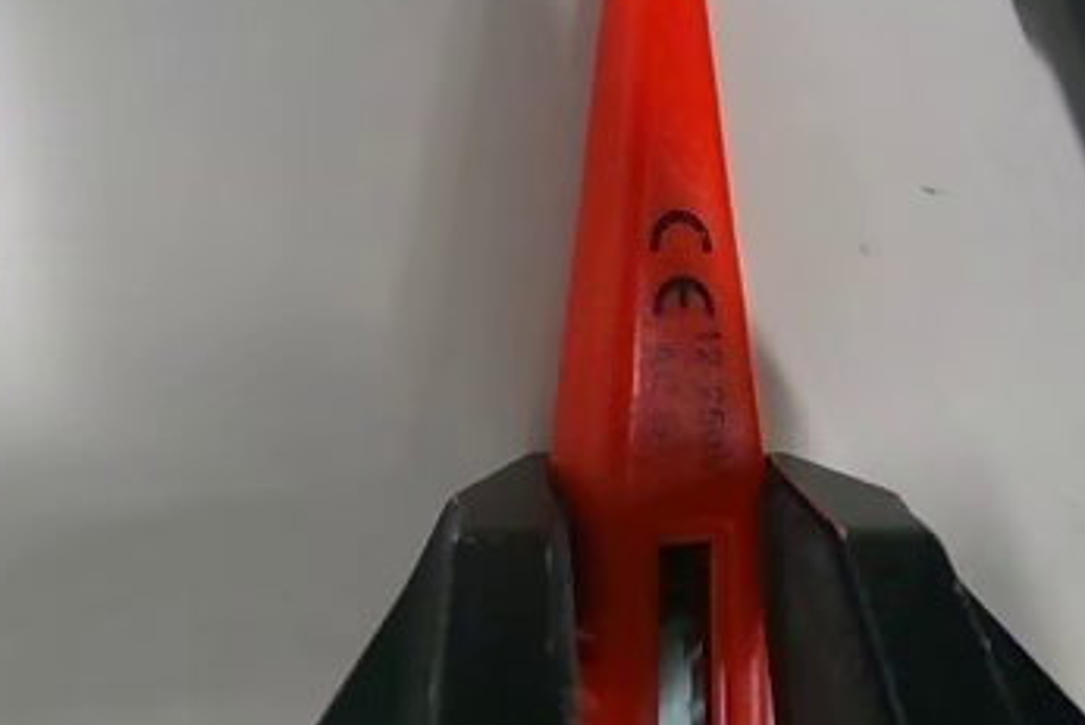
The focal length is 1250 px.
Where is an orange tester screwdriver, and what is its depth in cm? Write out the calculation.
Location: (660, 462)
Opposite edges: (555, 420), (756, 416)
Size in pixels = sqrt((756 - 555)**2 + (420 - 416)**2) = 201 px
True size ~ 1.6 cm
Distance from the camera = focal length * true size / size in pixels = 1250 * 1.6 / 201 = 10.0 cm
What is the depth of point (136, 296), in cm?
10.3
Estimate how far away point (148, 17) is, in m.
0.097
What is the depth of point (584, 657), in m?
0.095
